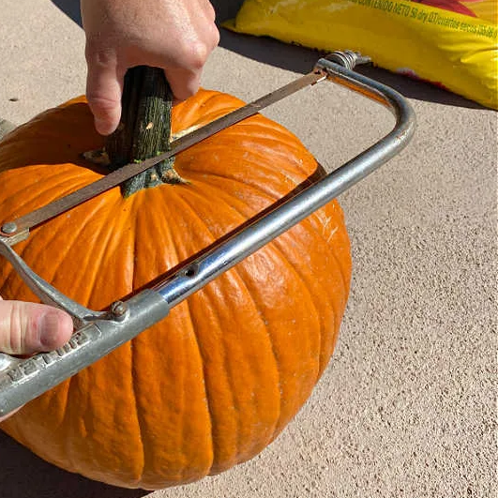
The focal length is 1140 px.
1. What is the distance between the camera and the surface at (137, 9)? (in mm) No need to be exact. Leave out the unit.
821
2. What is the distance between the camera and the pumpkin seen at (204, 337)? (in mm) No need to be exact. Leave out the unit.
865
3. What is the distance between the camera and the saw blade seen at (158, 158)? (in mm) No need to be exact. Leave out the unit.
910
4. What is the distance between the camera and the surface at (92, 0)? (in mm) No need to be exact. Leave out the unit.
835
